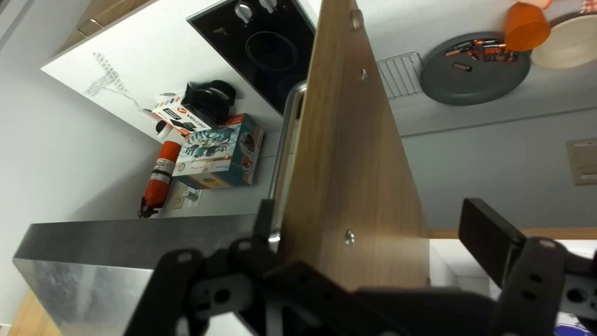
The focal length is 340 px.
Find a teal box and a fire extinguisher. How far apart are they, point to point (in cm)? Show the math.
Teal box: at (218, 153), depth ≈ 125.4 cm
Fire extinguisher: at (161, 177), depth ≈ 145.5 cm
Offset across the image ≈ 30.8 cm
Depth offset = 145.5 - 125.4 = 20.1 cm
Distance = √(offset across the image² + depth offset²) = √(30.8² + 20.1²) = 36.8 cm
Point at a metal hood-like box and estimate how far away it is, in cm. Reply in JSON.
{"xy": [139, 240], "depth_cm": 55.2}
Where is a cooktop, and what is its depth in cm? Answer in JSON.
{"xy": [261, 46], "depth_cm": 94.3}
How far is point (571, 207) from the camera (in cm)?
76.4
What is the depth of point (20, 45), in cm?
121.6
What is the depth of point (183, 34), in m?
0.963
